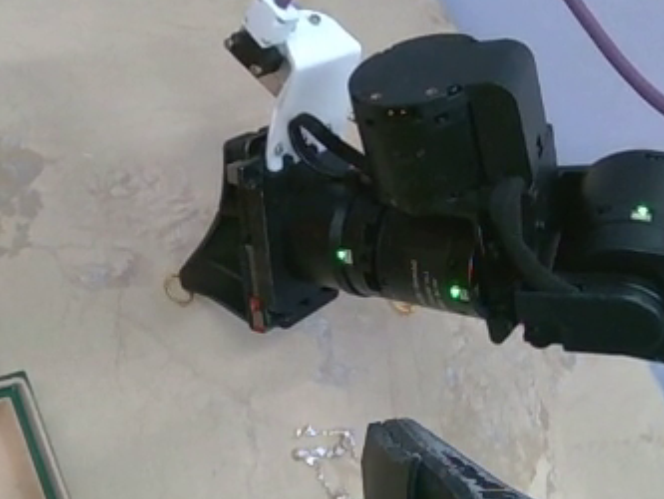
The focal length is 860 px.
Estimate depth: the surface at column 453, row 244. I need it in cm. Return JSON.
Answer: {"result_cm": 37.4}
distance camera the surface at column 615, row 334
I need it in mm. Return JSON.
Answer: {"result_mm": 346}
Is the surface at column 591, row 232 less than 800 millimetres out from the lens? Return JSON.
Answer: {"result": true}
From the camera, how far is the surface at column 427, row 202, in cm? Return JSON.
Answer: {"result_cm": 36.1}
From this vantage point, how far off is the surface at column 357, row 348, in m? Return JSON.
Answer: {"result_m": 0.589}
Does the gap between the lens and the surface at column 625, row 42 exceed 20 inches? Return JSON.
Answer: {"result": true}
